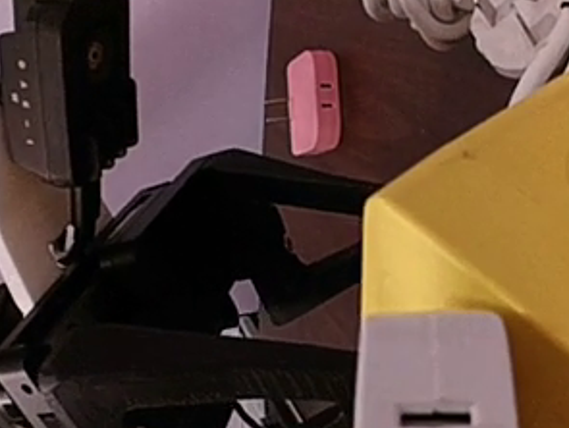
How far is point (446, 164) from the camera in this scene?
91mm

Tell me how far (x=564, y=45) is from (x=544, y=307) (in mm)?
128

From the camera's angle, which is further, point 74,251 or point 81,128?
point 74,251

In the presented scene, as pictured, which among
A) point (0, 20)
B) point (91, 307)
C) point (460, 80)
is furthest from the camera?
point (0, 20)

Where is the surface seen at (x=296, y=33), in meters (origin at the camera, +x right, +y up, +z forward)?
(0.006, 0.134, 0.477)

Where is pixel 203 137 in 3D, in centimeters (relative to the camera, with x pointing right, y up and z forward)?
(-7.4, 6.9, 59.3)

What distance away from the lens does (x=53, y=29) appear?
14.8 cm

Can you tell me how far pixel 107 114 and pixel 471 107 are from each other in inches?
6.40

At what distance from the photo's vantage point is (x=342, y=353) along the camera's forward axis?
139 mm

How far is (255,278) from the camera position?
23.7cm

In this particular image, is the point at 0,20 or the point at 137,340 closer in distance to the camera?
the point at 137,340

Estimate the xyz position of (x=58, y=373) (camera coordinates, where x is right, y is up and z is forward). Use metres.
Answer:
(-0.052, -0.034, 0.139)

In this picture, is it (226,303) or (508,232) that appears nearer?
(508,232)

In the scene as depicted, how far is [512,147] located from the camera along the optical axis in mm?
92

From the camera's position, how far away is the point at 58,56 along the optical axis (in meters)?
0.151

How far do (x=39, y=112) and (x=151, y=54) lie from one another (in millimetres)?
417

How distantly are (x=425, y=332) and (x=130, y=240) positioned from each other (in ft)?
0.433

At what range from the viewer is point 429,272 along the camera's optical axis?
3.32 inches

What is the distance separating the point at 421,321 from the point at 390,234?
0.018 m

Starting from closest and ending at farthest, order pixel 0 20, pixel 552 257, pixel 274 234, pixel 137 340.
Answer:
pixel 552 257 → pixel 137 340 → pixel 274 234 → pixel 0 20

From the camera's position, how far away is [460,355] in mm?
68

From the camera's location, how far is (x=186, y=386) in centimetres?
13.7
